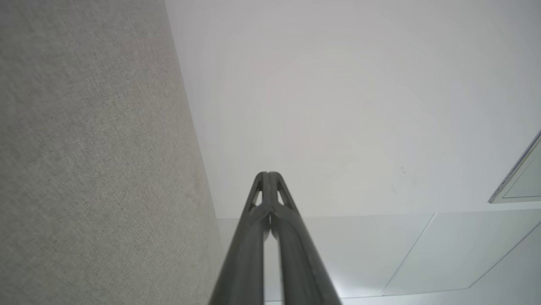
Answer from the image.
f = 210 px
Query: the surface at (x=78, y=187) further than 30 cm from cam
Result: no
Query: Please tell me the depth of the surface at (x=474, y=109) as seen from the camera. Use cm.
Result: 52.7 cm.
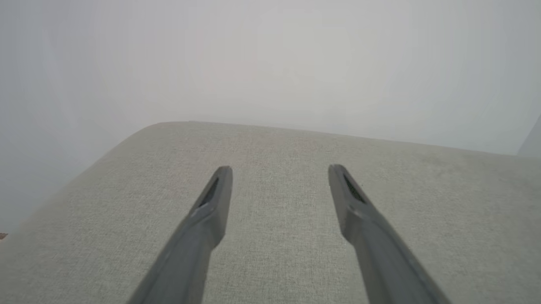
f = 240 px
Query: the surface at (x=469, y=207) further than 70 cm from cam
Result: no
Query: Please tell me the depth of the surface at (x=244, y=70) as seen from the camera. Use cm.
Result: 60.8 cm.
